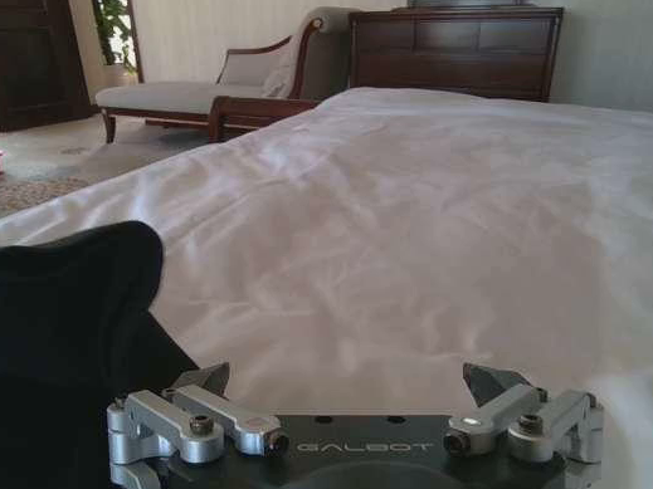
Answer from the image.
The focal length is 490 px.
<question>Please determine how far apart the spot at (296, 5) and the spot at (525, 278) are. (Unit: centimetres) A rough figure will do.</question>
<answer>About 358 cm, straight-line.</answer>
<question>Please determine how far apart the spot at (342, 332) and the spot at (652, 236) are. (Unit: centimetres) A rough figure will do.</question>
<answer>About 36 cm, straight-line.</answer>
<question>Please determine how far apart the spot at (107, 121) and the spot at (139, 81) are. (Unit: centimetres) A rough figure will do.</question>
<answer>About 79 cm, straight-line.</answer>
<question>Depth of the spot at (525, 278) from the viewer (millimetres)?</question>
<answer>Around 441 mm.</answer>
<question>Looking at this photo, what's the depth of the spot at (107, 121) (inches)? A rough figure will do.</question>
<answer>Its depth is about 148 in.</answer>
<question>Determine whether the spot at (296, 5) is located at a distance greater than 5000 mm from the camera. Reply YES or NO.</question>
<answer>NO.</answer>
